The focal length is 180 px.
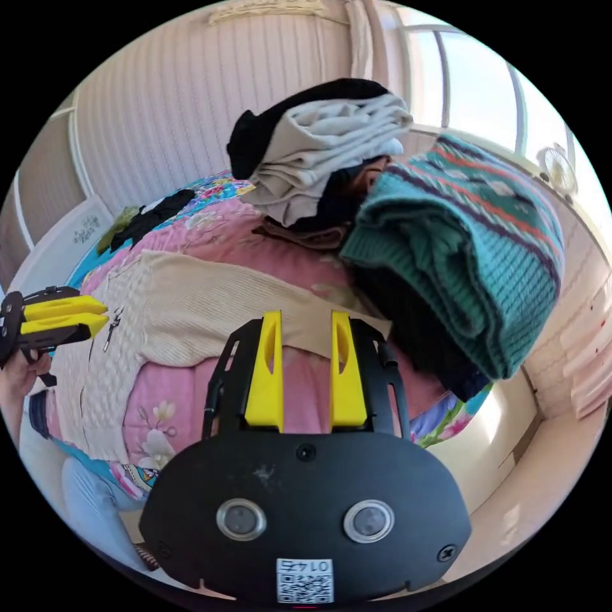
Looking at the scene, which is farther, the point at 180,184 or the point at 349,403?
the point at 180,184

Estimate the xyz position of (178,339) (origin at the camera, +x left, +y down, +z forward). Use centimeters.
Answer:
(28.4, 6.1, 33.6)

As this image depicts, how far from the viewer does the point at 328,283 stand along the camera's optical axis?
1.308ft

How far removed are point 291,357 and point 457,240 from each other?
285 millimetres

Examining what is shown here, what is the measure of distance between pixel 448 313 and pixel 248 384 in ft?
0.751

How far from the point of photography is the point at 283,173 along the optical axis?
28.6 cm

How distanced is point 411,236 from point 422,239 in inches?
0.64

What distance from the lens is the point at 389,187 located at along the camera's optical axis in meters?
0.226

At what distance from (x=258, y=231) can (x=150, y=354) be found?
46.9cm

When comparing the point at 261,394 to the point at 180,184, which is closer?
the point at 261,394

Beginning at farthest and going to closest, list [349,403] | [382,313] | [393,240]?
1. [382,313]
2. [393,240]
3. [349,403]

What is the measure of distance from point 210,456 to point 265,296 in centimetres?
35.5

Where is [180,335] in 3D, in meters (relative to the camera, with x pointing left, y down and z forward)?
(0.284, 0.052, 0.341)

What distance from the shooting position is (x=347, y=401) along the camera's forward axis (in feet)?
0.211

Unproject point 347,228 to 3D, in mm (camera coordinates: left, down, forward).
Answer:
(-85, -176, 349)

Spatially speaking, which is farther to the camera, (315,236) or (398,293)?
(315,236)

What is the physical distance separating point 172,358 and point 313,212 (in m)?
0.421

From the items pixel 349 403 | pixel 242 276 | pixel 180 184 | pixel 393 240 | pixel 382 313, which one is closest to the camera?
pixel 349 403

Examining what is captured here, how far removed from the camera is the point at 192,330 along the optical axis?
13.61 inches

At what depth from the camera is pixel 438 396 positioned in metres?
0.214

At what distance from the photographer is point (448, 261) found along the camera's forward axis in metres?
0.156

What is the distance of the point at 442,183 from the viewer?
21.0 centimetres

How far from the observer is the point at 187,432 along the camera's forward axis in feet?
0.768
